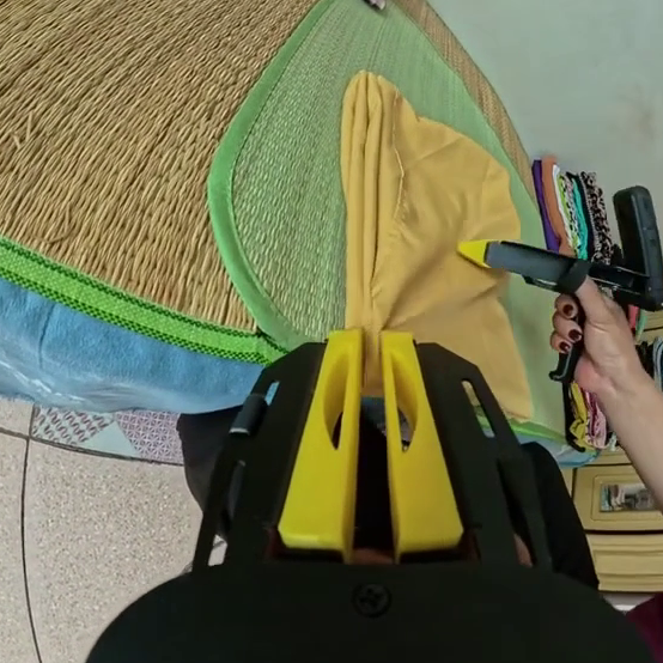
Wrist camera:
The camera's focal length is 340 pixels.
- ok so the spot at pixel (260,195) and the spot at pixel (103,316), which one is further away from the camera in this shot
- the spot at pixel (260,195)
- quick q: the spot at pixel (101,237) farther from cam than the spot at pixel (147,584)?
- no
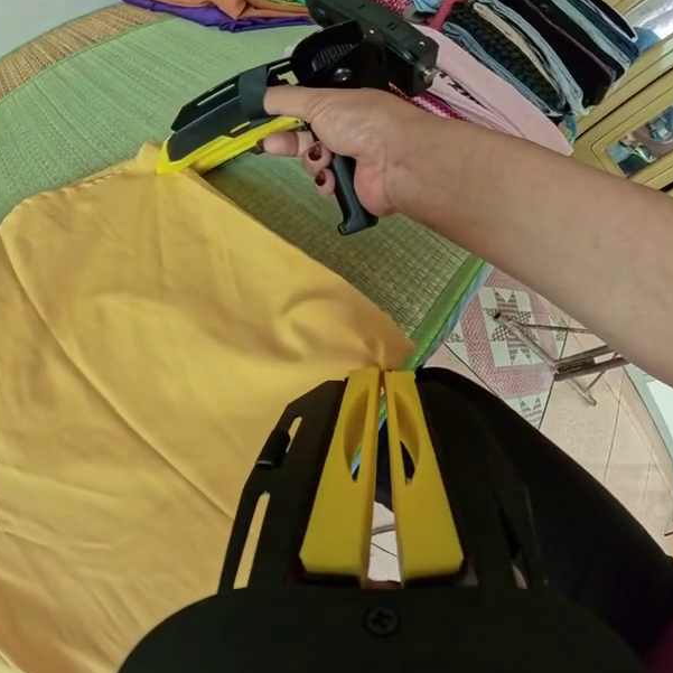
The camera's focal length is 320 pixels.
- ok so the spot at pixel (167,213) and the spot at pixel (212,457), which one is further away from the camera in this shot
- the spot at pixel (167,213)
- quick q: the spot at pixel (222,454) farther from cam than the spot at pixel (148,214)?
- no
